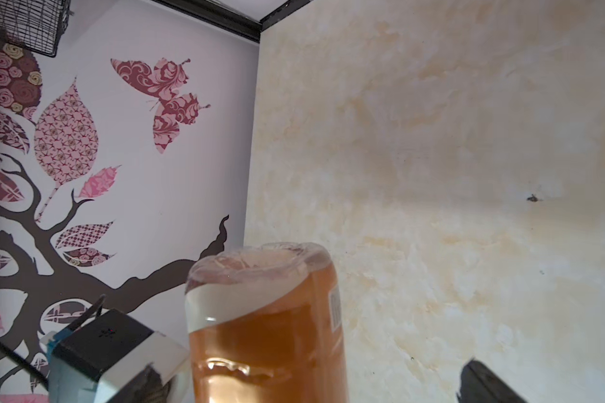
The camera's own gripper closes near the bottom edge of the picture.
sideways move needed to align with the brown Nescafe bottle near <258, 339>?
0.016 m left.
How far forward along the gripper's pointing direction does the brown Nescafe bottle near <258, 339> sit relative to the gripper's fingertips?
Approximately 0.012 m.
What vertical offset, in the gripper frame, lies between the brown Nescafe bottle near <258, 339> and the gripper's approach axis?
Around 0.003 m up, I think.
